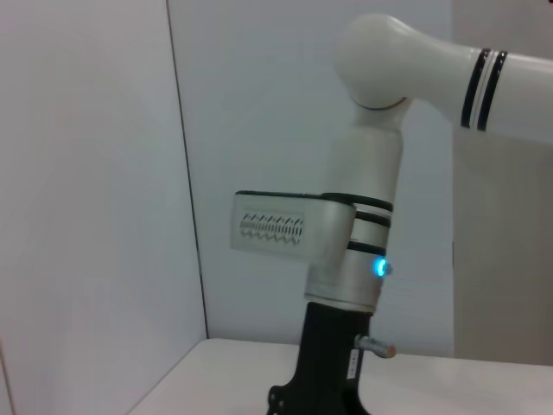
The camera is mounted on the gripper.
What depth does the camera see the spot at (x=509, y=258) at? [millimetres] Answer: Approx. 1467mm
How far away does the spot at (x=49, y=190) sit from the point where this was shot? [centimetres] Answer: Approx. 54.7cm
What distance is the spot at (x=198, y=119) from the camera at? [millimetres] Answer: Approx. 798mm
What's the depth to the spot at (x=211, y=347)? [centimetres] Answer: Approx. 85.3cm
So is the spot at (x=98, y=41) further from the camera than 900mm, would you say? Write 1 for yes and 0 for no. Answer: 0
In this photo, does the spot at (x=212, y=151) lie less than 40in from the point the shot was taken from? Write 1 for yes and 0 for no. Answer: 1
